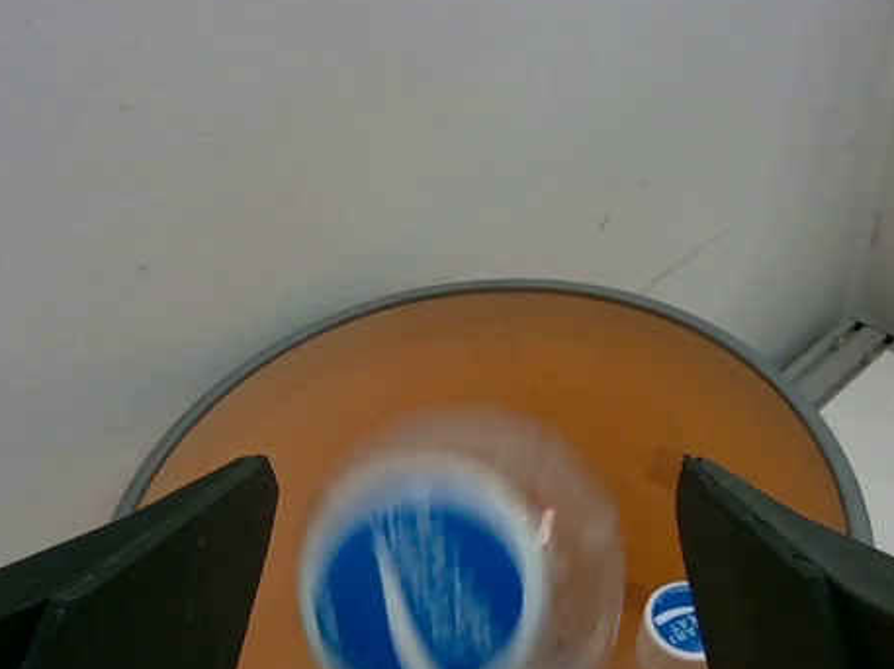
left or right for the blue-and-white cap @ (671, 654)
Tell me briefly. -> My answer: right.
